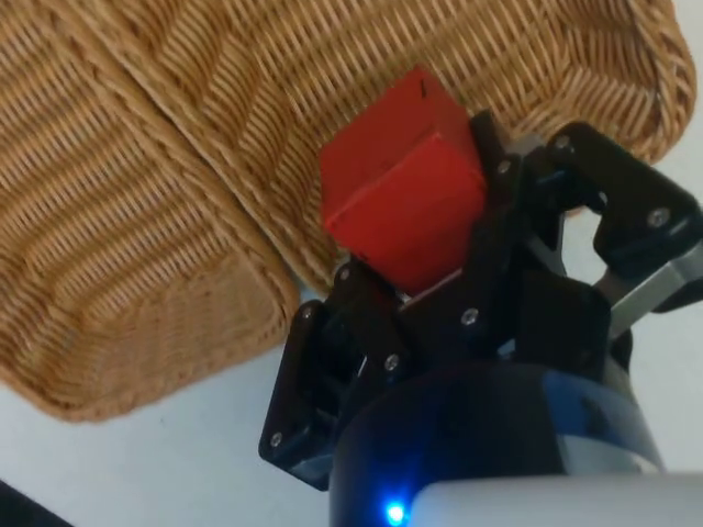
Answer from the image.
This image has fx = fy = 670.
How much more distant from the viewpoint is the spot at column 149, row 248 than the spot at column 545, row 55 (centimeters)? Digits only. 8.8
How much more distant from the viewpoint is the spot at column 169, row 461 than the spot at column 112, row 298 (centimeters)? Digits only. 12.2
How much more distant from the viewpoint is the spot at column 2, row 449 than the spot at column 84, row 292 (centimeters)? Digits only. 12.3
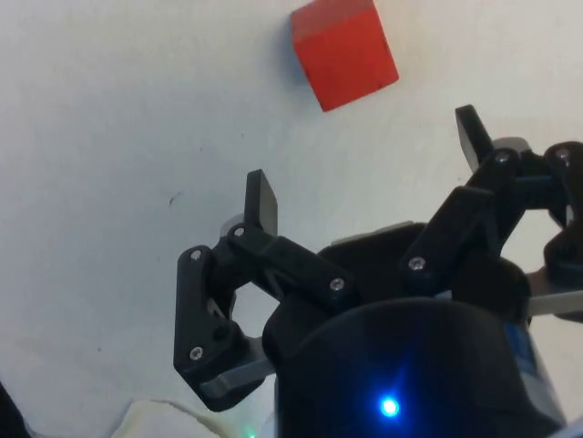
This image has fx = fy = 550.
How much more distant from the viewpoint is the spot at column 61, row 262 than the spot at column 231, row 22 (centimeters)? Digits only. 13.5
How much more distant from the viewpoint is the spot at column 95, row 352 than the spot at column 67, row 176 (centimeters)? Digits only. 13.9
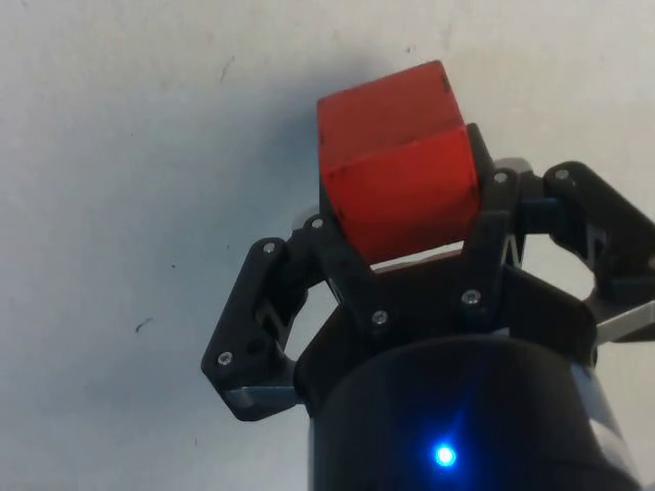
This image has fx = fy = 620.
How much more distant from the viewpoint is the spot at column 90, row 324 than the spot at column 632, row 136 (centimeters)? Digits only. 5.9
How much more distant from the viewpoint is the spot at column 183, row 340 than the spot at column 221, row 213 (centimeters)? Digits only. 6.1
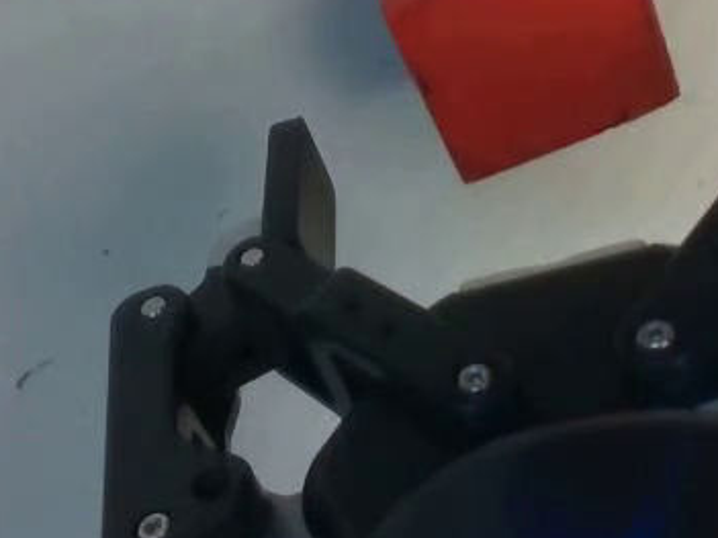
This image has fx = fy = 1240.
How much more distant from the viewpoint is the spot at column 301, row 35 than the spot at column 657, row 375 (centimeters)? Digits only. 16.5
